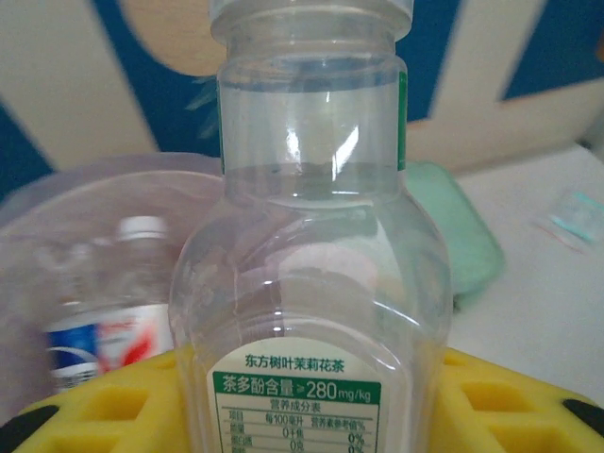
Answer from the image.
Depth-wise, along the approach, the white cap seen at x=142, y=226 lies in front of the fingers by one hundred ninety millimetres.
Compared with the jaws, the white cap seen at x=142, y=226 is off to the left.
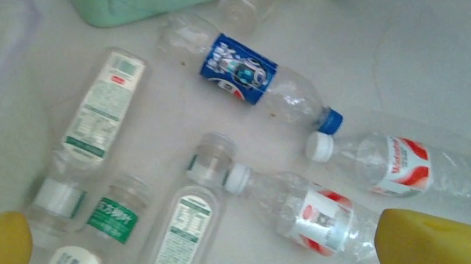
Depth-wise, along the approach, the white-capped bottle seen at x=400, y=167 lies in front of the fingers by two hundred twenty-three millimetres.
Compared with the jaws, the white-capped bottle seen at x=400, y=167 is off to the right.
